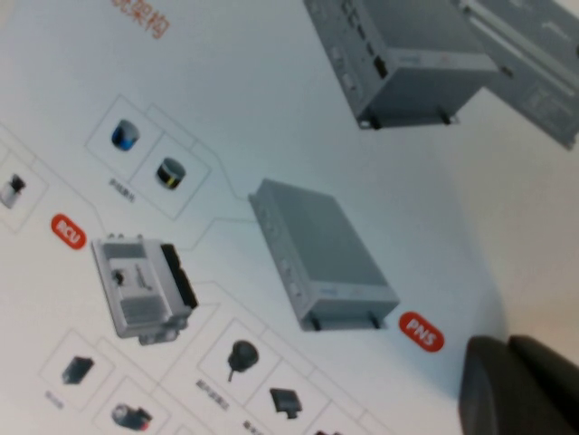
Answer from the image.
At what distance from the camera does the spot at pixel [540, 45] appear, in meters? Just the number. 0.127
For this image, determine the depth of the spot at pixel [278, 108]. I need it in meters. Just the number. 0.139
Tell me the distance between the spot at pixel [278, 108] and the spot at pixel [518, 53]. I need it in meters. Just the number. 0.058
